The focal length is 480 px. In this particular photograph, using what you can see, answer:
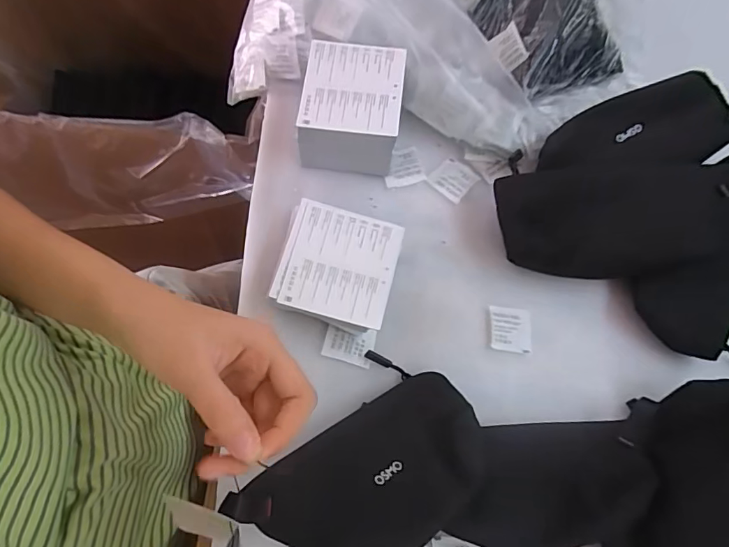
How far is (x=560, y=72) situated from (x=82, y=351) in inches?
19.15

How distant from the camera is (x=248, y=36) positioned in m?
0.519

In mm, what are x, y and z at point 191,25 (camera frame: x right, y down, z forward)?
(-381, -534, 1065)

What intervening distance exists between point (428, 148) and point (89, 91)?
1106 mm

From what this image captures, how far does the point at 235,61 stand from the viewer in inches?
20.94

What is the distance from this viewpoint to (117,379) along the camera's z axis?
34.5 cm

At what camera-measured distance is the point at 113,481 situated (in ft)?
0.998

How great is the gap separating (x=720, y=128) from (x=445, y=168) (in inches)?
9.56

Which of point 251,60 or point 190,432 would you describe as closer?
point 190,432

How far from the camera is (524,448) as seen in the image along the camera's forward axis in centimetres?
39.2

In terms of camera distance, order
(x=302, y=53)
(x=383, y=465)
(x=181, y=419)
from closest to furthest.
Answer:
(x=383, y=465) < (x=181, y=419) < (x=302, y=53)

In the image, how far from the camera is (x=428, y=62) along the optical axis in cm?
49.4

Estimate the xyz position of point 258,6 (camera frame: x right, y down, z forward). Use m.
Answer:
(-0.114, -0.274, 0.519)

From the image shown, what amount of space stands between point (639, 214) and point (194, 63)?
41.09 inches

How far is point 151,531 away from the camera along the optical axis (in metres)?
0.346

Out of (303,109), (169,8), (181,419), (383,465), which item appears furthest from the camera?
(169,8)

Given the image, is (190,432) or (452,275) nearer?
(190,432)

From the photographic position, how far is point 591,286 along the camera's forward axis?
1.538 ft

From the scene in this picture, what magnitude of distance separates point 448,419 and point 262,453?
186 millimetres

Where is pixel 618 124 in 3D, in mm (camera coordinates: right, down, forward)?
(230, -134, 495)

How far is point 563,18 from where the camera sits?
0.488 metres

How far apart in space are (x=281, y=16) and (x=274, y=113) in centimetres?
8.9
